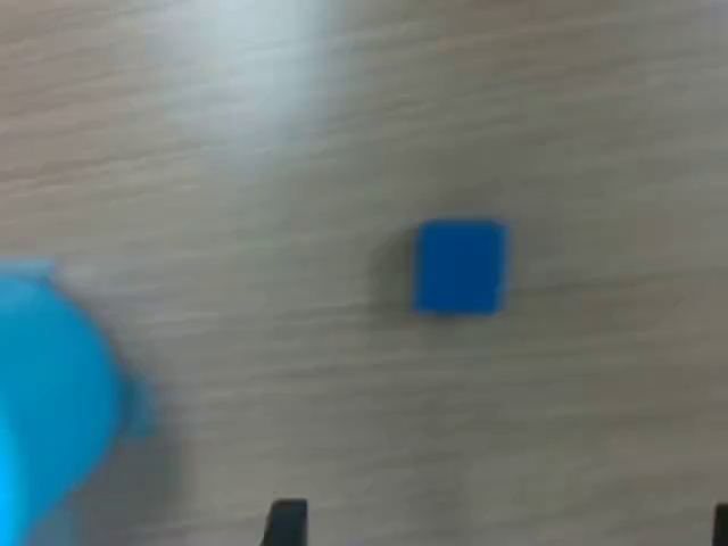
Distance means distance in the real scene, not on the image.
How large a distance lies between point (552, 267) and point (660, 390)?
54mm

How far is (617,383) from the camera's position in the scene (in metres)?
0.23

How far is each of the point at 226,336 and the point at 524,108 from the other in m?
0.13

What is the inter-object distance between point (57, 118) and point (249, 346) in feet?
0.33

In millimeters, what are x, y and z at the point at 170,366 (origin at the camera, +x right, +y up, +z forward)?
(-69, -33, 250)

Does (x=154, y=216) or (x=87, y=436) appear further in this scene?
(x=154, y=216)

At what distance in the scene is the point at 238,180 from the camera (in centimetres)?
23.6

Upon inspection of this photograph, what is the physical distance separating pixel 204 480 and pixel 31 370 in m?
0.08

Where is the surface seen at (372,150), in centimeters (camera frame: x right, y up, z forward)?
(0.3, 4.1, 22.9)

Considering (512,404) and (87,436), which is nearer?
(87,436)

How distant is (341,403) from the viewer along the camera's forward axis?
9.64 inches

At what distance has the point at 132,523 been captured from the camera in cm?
26.1

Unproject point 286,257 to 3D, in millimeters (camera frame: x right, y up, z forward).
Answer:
(-26, 6, 238)

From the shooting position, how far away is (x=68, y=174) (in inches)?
9.53

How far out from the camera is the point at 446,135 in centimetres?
22.6

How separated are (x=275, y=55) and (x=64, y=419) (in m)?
0.13

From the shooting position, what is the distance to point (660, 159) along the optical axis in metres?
0.22

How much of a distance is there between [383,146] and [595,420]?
0.381 feet

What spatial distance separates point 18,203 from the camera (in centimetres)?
24.6

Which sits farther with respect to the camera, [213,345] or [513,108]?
[213,345]

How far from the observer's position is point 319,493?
0.824 ft
